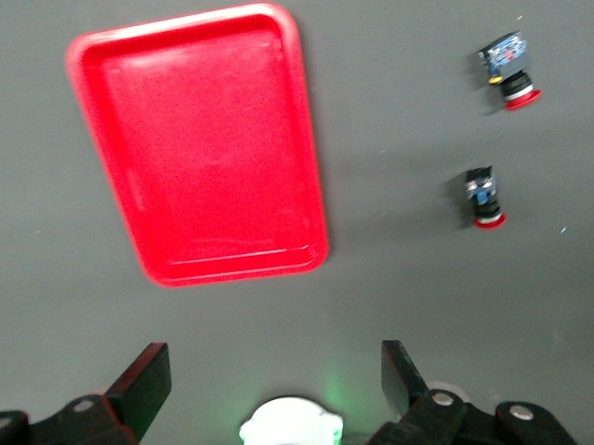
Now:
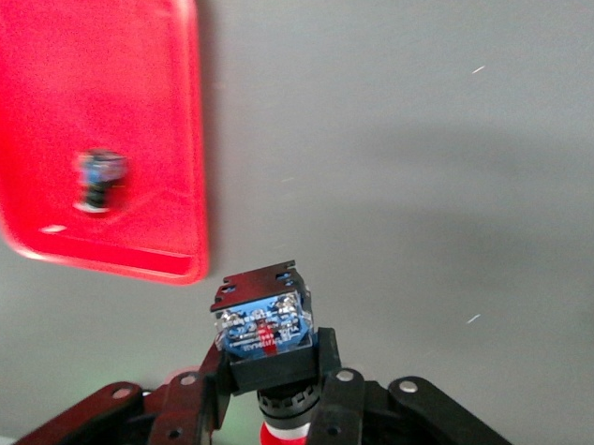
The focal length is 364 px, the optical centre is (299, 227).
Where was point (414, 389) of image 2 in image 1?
on the gripper
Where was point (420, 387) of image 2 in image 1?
on the gripper
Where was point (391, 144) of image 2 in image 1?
[464, 96]
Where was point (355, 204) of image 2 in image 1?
[444, 155]
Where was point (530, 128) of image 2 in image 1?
[573, 51]
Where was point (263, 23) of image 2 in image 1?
[347, 30]
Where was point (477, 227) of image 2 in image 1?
[548, 144]
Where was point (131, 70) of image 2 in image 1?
[244, 96]
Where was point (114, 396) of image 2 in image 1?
on the gripper
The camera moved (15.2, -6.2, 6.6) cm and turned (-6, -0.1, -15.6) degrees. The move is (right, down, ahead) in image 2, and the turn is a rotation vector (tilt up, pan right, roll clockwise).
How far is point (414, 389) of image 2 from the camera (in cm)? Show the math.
Same point in image 1: it moves with the camera, so can't triangulate
Depth ≈ 10.7 cm
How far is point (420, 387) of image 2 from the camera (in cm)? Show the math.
Same point in image 1: it moves with the camera, so can't triangulate
Depth ≈ 10.8 cm
